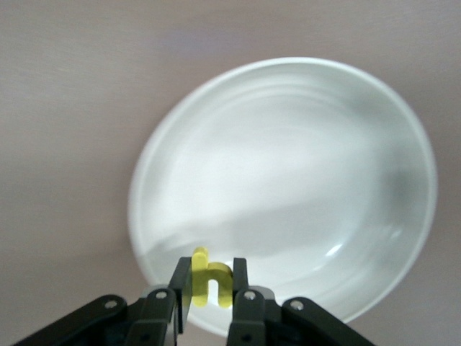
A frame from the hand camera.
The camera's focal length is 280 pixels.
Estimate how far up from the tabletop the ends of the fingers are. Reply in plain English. The drop is 46 mm.
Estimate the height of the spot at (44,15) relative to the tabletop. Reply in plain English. Its height is 0 mm.
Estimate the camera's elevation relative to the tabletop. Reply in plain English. It's 187 mm up.
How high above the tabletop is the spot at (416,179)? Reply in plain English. Its height is 19 mm.
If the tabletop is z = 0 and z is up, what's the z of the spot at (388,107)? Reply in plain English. Its height is 20 mm.
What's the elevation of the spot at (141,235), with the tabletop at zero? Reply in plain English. It's 24 mm up.
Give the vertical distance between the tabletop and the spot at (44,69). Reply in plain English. Its height is 0 mm.
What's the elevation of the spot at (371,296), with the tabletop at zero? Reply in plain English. Its height is 22 mm.
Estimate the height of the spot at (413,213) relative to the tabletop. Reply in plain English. It's 18 mm up.
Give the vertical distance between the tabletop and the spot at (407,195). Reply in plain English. It's 16 mm up.
